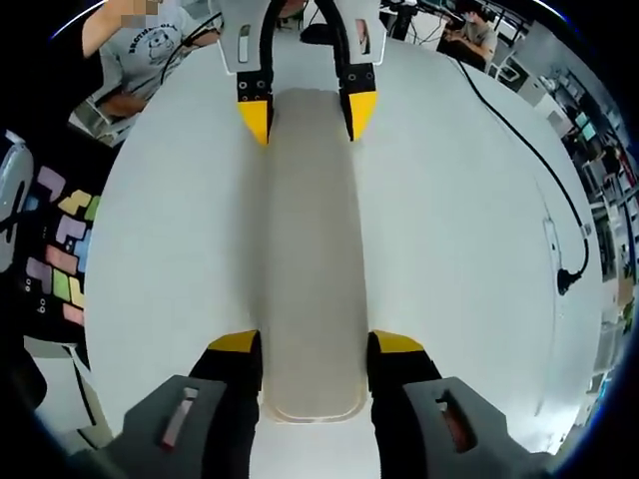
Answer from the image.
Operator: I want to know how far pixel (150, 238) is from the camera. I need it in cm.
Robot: 13.7 cm
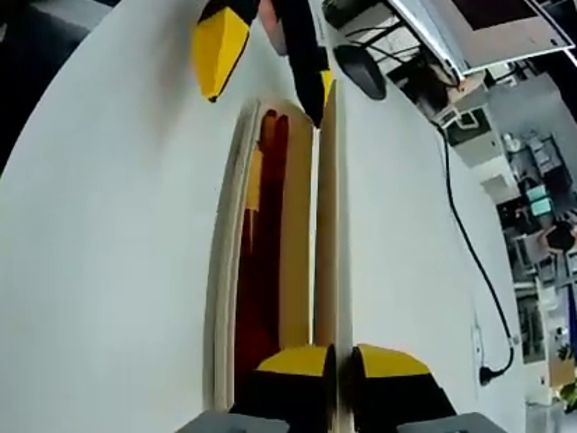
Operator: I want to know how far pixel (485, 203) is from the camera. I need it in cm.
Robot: 77.3 cm
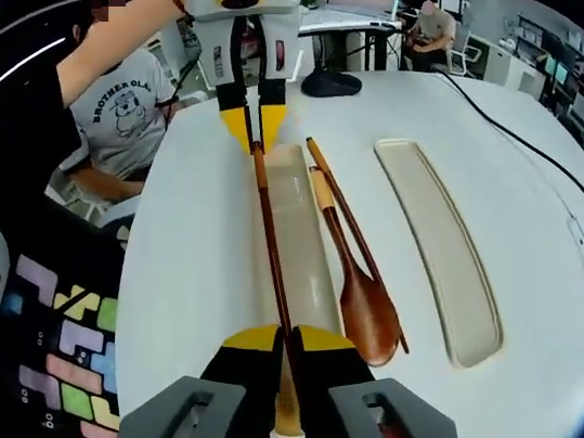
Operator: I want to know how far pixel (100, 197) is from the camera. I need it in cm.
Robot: 42.7 cm
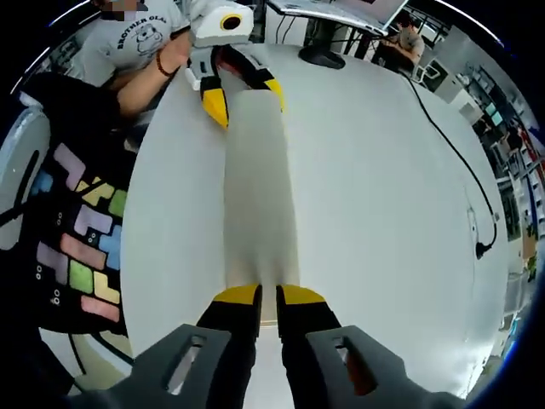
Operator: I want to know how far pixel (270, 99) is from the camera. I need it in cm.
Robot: 18.4 cm
